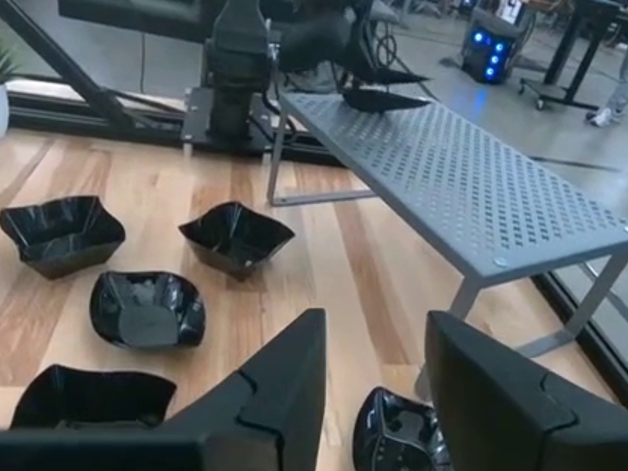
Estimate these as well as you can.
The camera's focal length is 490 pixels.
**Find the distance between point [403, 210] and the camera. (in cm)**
Roughly 37.7 centimeters

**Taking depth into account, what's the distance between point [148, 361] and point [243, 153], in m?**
Roughly 0.374 meters

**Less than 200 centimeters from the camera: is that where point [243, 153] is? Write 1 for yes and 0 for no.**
1

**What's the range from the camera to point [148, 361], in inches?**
Roughly 14.8 inches

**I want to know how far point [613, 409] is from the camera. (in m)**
Roughly 0.061 meters

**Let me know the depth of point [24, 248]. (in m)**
Roughly 0.416 meters

